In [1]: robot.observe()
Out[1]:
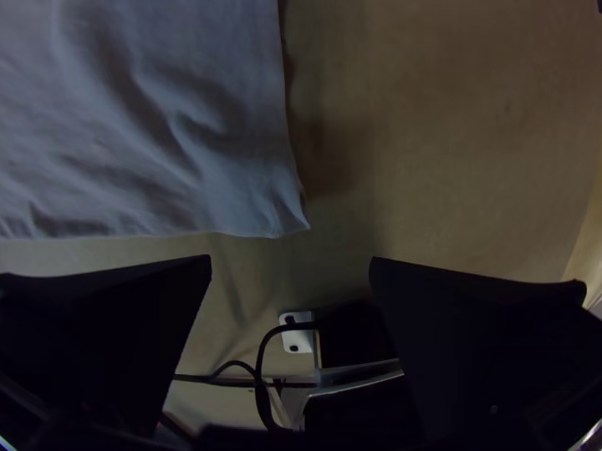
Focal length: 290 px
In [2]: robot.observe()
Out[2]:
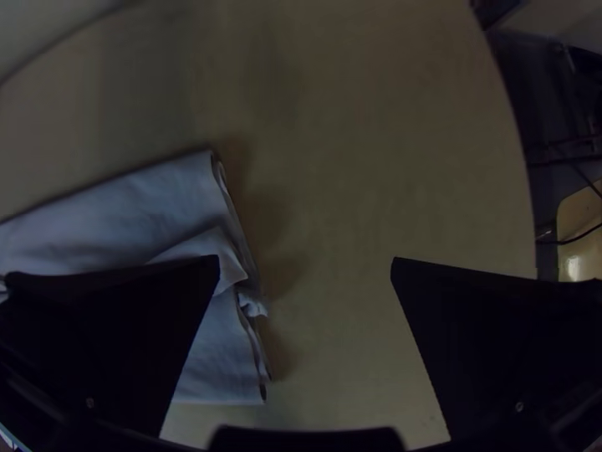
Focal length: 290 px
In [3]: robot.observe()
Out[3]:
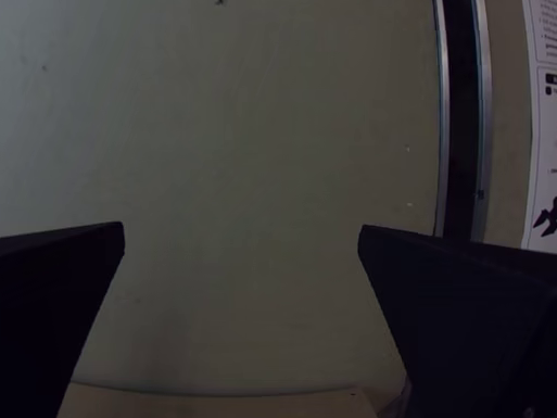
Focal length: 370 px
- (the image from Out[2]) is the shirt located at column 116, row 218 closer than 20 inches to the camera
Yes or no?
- Yes
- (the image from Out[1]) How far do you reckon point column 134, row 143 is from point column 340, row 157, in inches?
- About 4.7 inches
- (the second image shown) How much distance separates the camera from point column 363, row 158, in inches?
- About 8.5 inches
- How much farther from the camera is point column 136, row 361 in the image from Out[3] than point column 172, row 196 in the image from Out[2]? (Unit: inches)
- 15.2 inches
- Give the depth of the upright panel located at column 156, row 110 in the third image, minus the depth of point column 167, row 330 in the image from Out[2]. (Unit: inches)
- 17.3 inches
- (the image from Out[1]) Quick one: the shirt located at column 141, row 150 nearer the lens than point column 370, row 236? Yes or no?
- Yes
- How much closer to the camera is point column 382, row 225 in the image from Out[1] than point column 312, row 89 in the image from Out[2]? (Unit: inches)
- 1.2 inches
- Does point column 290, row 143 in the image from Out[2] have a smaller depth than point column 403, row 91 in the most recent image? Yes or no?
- Yes
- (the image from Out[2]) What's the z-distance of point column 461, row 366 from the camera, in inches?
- About 2.6 inches
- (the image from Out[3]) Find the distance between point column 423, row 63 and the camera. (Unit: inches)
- About 21.9 inches
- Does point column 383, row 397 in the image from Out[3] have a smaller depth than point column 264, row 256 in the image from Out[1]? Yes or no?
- No
